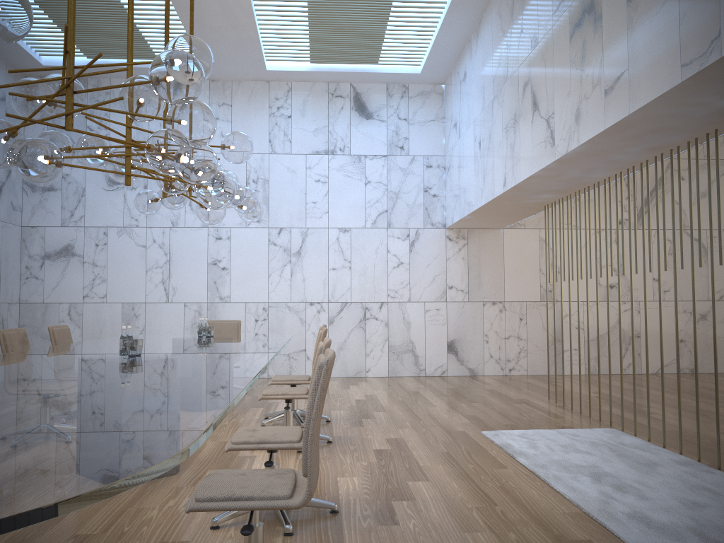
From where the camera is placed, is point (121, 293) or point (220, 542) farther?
point (121, 293)

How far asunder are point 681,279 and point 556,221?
4.67 metres

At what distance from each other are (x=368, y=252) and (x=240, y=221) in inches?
86.6

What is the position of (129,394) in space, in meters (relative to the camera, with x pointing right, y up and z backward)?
(-0.94, -0.49, -2.52)

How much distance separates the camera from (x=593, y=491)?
3.93 metres

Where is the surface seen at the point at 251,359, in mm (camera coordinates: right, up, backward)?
(-732, -583, -4150)

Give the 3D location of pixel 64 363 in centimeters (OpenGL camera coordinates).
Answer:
(-187, -57, -394)

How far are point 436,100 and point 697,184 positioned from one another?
660 cm

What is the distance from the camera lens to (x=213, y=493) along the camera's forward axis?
7.98 feet

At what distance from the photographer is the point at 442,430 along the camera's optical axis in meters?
5.98

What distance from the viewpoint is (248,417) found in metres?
6.70

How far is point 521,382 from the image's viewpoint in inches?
382

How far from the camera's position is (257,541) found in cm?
257

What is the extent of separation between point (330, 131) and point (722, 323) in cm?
757

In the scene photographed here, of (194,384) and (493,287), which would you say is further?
(493,287)

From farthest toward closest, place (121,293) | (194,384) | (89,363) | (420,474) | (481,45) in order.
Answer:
(121,293), (481,45), (420,474), (89,363), (194,384)

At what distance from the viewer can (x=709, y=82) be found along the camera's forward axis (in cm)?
371

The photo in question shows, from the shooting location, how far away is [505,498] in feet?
12.6

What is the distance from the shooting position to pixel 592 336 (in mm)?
10753

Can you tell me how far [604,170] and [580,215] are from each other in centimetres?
87

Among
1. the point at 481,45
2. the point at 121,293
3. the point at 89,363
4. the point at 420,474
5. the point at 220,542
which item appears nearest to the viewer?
the point at 220,542

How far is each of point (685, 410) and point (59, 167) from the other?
22.1 ft

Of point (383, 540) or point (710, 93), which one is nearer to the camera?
point (383, 540)
